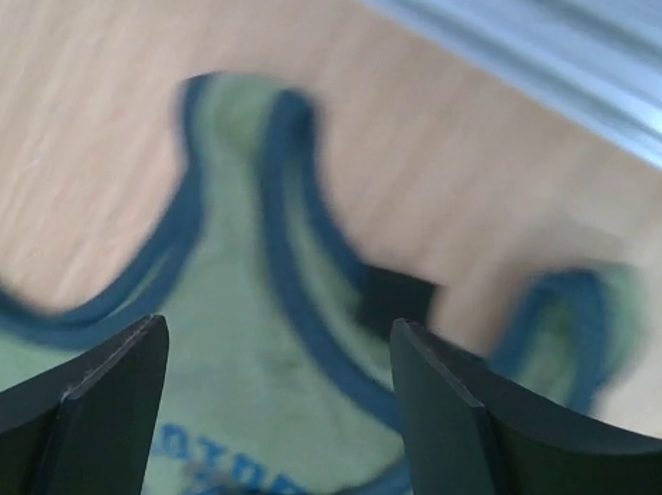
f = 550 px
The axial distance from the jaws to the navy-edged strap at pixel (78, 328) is 0.11 meters.
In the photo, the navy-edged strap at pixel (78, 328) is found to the left of the gripper.
